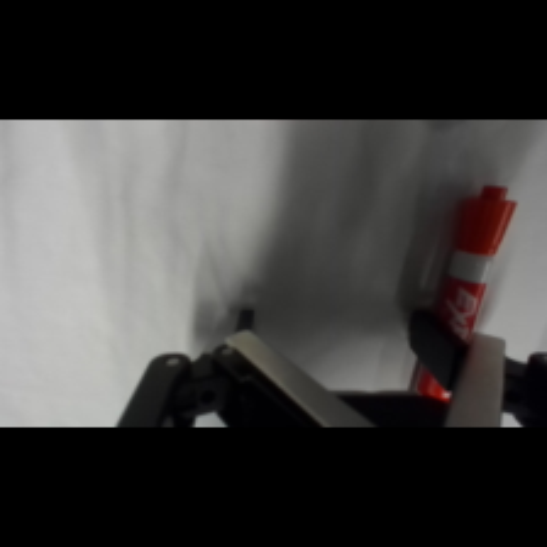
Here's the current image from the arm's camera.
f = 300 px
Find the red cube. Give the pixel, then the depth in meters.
This image doesn't seem to have a red cube in it.
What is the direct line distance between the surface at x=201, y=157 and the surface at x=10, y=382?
0.168 m
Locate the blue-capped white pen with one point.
I'd need a view that shows the blue-capped white pen, and this one doesn't.
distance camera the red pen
0.126 m
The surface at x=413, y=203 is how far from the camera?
0.134 m
